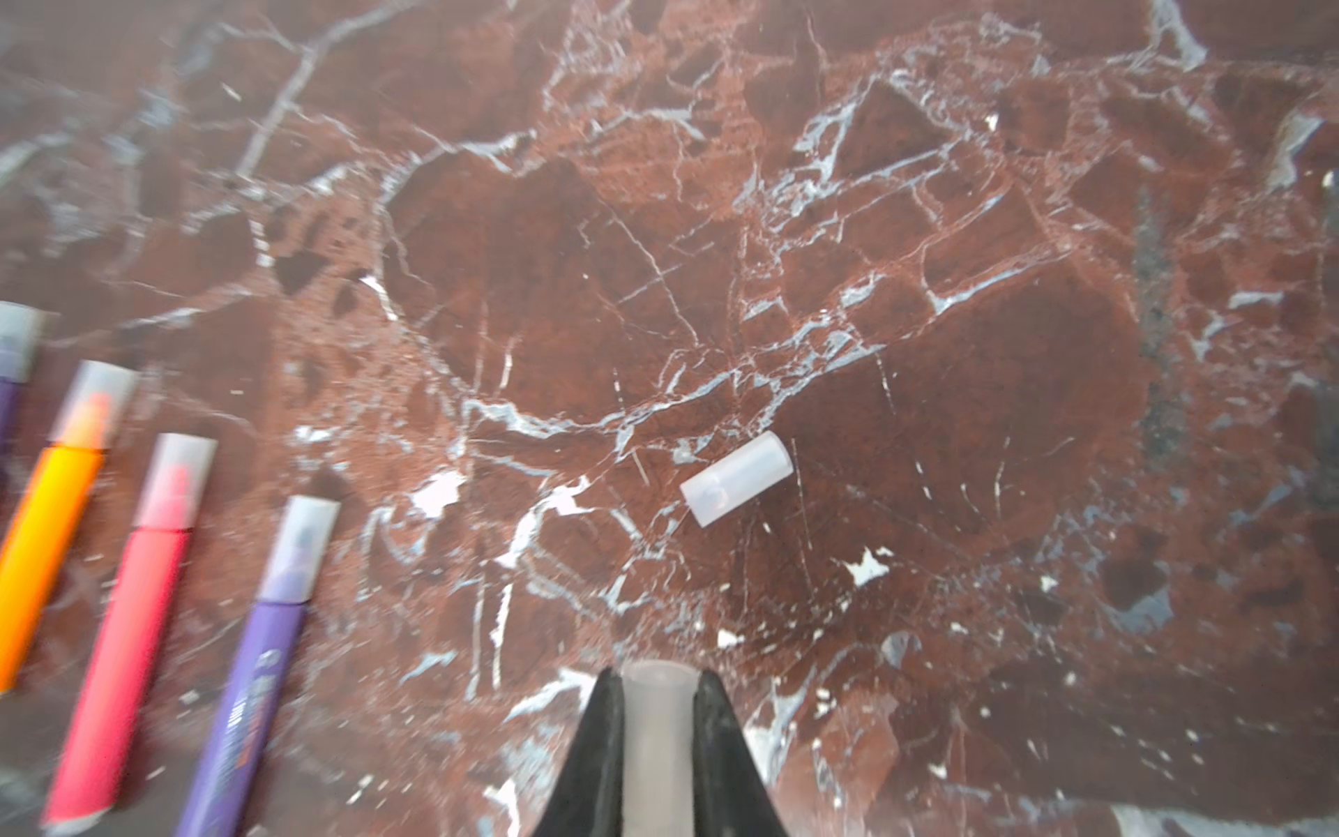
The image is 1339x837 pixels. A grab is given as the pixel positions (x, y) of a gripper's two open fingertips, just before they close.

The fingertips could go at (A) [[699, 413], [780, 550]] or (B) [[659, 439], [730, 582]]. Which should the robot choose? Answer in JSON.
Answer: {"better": "A", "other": "slips"}

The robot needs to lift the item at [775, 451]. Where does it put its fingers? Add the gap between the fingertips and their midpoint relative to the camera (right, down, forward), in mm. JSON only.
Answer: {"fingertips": [[710, 400], [778, 562]], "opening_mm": 57, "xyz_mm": [31, 18, 163]}

